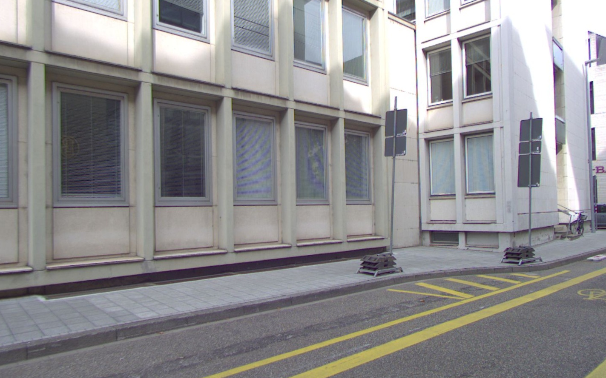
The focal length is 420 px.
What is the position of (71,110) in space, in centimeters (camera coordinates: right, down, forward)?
(-548, -180, 972)

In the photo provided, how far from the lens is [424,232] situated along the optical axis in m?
15.8

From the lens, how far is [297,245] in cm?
1100

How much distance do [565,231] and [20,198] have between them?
19.3m

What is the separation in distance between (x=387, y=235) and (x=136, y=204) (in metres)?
7.94

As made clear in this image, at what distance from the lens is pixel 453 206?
15287mm

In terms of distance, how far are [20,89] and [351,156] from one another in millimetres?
9324

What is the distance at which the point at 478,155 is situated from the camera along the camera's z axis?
48.6 ft

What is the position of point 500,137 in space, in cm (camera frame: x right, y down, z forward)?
(633, -160, 1406)

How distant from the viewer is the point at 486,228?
14240 millimetres

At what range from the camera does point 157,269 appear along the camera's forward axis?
27.5ft

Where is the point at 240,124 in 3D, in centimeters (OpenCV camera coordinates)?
(-155, -153, 1041)

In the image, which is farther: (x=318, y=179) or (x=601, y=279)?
(x=318, y=179)

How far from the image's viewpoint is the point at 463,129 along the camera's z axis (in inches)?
584

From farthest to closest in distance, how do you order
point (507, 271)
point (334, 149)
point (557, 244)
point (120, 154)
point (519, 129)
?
1. point (557, 244)
2. point (519, 129)
3. point (334, 149)
4. point (507, 271)
5. point (120, 154)

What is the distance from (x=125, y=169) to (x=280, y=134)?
422 centimetres

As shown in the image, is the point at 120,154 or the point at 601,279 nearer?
the point at 120,154

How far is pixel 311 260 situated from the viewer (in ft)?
37.4

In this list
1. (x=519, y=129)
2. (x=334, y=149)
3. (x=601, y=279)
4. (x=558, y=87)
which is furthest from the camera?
(x=558, y=87)

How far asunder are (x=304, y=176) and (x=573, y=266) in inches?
290

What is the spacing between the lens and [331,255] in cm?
1210

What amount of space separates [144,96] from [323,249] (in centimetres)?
598
